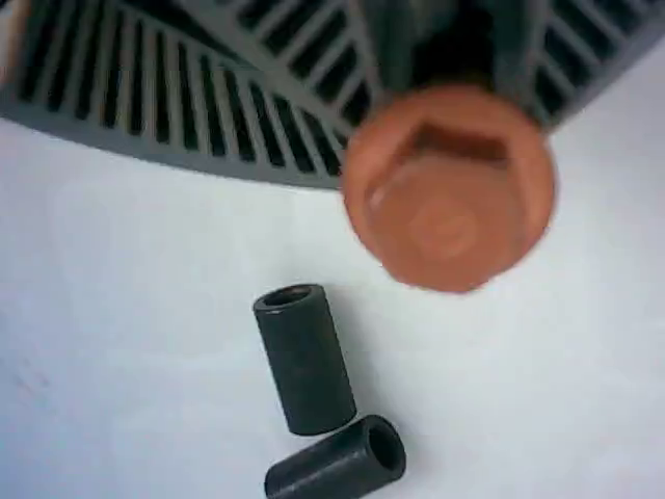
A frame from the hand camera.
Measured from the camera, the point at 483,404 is 0.236 meters away.
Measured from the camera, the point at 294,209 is 0.262 meters away.
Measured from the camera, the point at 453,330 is 0.251 meters away.
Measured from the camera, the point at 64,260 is 0.226 meters away.
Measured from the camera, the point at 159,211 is 0.246 meters away.
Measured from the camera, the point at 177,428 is 0.203 meters away.
